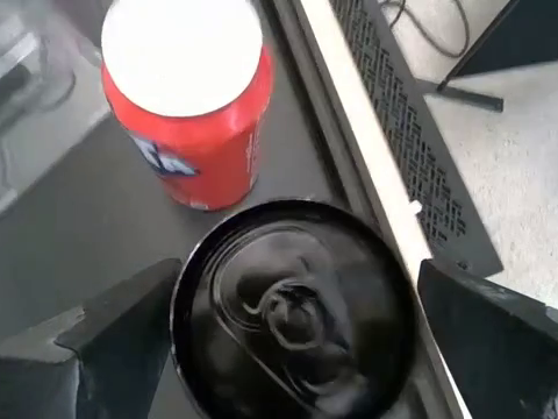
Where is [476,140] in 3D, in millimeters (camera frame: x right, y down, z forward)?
(644, -226, 1251)

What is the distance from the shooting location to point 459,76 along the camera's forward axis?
120.2 cm

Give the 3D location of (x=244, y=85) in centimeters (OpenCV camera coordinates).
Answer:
(-1.2, -4.2, 12.7)

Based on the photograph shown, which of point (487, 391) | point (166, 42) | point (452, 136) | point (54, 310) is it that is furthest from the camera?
point (452, 136)

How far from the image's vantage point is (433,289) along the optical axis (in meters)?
0.100

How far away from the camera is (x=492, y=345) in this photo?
0.079 meters

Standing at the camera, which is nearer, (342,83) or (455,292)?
(455,292)

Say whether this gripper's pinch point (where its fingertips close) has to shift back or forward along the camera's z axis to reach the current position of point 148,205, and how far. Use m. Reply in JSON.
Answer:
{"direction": "forward", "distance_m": 0.130}

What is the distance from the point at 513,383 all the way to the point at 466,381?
1.5 cm

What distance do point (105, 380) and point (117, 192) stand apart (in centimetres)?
19.3

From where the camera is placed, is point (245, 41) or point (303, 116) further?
point (303, 116)

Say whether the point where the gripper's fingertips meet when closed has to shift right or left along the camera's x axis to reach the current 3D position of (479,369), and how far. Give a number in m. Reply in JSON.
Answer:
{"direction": "right", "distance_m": 0.037}

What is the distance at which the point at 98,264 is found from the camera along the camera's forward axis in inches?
8.97

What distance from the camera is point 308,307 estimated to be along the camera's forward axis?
3.77 inches

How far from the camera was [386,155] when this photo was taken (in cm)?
25.5

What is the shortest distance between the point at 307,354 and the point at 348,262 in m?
0.026

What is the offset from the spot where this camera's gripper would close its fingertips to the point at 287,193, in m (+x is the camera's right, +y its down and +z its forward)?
(-0.001, -0.030, 0.143)

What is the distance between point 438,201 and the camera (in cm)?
55.8

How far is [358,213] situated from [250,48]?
140mm

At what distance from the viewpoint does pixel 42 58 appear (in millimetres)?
254

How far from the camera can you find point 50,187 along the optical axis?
23.5 centimetres

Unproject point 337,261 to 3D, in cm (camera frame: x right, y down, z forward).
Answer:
(1.6, 1.4, 10.1)

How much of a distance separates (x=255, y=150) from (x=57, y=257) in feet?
0.473

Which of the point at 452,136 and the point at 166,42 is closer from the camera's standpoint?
the point at 166,42

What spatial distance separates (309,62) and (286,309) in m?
0.212

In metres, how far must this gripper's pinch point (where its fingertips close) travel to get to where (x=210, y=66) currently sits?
0.075

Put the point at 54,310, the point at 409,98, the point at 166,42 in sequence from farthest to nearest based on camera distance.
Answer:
the point at 409,98 > the point at 54,310 > the point at 166,42
